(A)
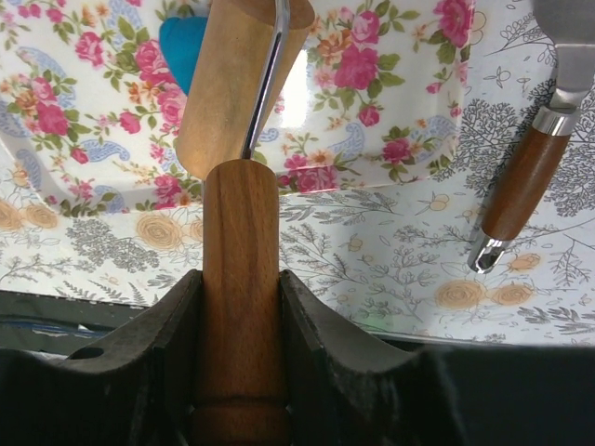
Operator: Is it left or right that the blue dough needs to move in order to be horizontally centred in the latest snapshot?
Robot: right
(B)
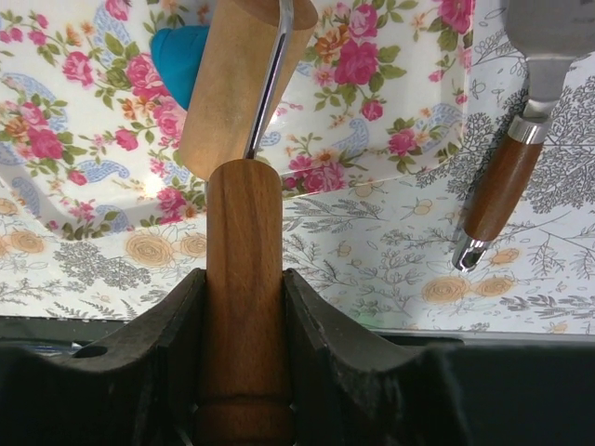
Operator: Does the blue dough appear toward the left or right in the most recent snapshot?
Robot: left
